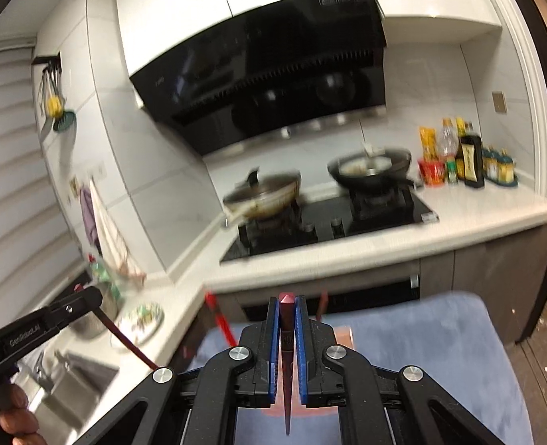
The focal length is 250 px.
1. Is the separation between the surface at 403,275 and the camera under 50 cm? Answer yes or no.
no
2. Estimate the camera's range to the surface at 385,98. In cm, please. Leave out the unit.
94.8
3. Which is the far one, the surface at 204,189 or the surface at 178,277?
surface at 204,189
